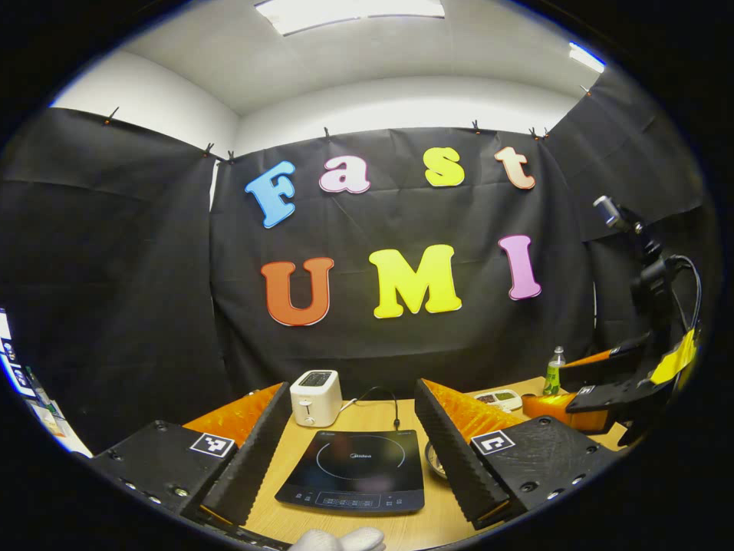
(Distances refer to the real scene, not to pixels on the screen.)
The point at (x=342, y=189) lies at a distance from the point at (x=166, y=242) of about 802 millimetres.
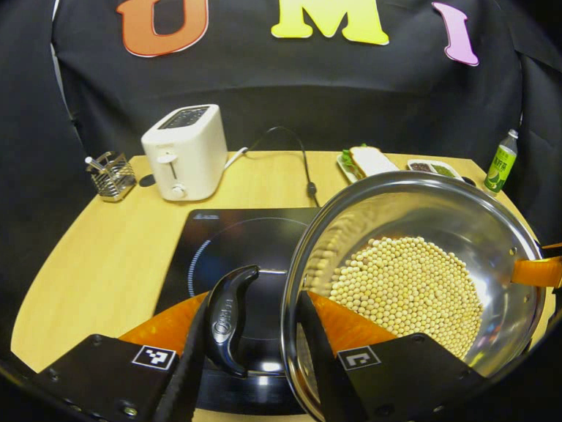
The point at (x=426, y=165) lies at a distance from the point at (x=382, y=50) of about 393 millimetres.
